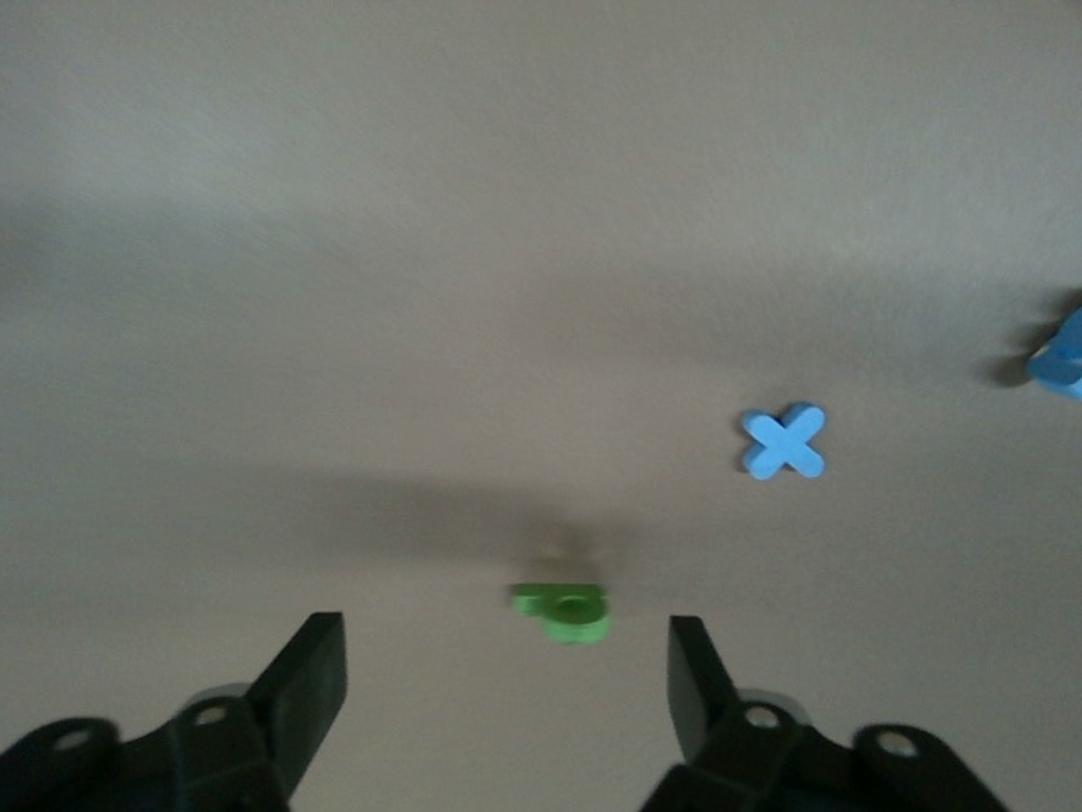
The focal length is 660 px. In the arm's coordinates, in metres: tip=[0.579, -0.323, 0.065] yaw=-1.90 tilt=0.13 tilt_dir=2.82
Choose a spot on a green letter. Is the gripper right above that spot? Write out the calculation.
Green letter: at (563, 609)
Where the gripper would land: (517, 547)
Gap right in the image ≈ 0.017 m
Gap up in the image ≈ -0.018 m
Image right, in the arm's axes = (cos(yaw), sin(yaw)) = (cos(-1.90), sin(-1.90)) = (-0.323, -0.946)
Image up, in the arm's axes = (-sin(yaw), cos(yaw)) = (0.946, -0.323)
Move = gap right · image right + gap up · image up = 0.017 · (-0.323, -0.946) + (-0.018) · (0.946, -0.323) = (-0.023, -0.010) m
Target = tip + move = (0.579, -0.323) + (-0.023, -0.010) = (0.556, -0.333) m
Length of the move = √((-0.023)² + (-0.010)²) = 0.025 m
Lined up (within 0.02 m)? 0.025 ≥ 0.02, so no
